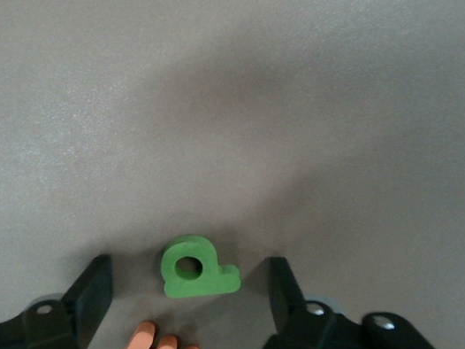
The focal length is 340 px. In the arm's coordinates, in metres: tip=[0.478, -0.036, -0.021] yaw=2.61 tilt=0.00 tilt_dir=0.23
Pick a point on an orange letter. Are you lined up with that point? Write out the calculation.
Orange letter: pixel (162, 347)
Where the gripper would land: (190, 282)
Offset right in the image ≈ -0.012 m
Offset up in the image ≈ -0.020 m
Image right, in the arm's axes = (cos(yaw), sin(yaw)) = (cos(2.61), sin(2.61)) = (-0.862, 0.507)
Image up, in the arm's axes = (-sin(yaw), cos(yaw)) = (-0.507, -0.862)
Move = offset right × image right + offset up × image up = -0.012 × (-0.862, 0.507) + (-0.020) × (-0.507, -0.862) = (0.020, 0.011) m
Target = tip + move = (0.478, -0.036) + (0.020, 0.011) = (0.498, -0.025) m
Length of the move = √(0.020² + 0.011²) = 0.023 m
Lined up (within 0.02 m)? 0.023 ≥ 0.02, so no
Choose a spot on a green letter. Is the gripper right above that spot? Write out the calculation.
Green letter: pixel (194, 268)
Where the gripper would land: (190, 282)
Offset right in the image ≈ 0.003 m
Offset up in the image ≈ 0.013 m
Image right, in the arm's axes = (cos(yaw), sin(yaw)) = (cos(2.61), sin(2.61)) = (-0.862, 0.507)
Image up, in the arm's axes = (-sin(yaw), cos(yaw)) = (-0.507, -0.862)
Move = offset right × image right + offset up × image up = 0.003 × (-0.862, 0.507) + 0.013 × (-0.507, -0.862) = (-0.009, -0.010) m
Target = tip + move = (0.478, -0.036) + (-0.009, -0.010) = (0.469, -0.046) m
Length of the move = √((-0.009)² + (-0.010)²) = 0.013 m
Lined up (within 0.02 m)? 0.013 < 0.02, so yes
